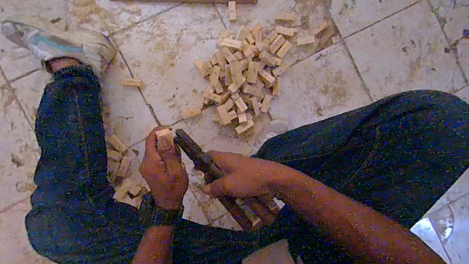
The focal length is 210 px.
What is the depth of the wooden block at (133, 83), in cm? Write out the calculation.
Edge pixels: (121, 81), (142, 83)
Actual size ≈ 6.0 cm
Size in pixels = √((142 − 121)² + (83 − 81)²) = 21 px
Depth = focal length × actual size ÷ size in pixels = 210 × 6.0 ÷ 21 = 60.0 cm
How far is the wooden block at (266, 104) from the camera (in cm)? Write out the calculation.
Edge pixels: (269, 94), (262, 112)
Actual size ≈ 5.6 cm
Size in pixels = √((269 − 262)² + (112 − 94)²) = 19 px
Depth = focal length × actual size ÷ size in pixels = 210 × 5.6 ÷ 19 = 61.9 cm
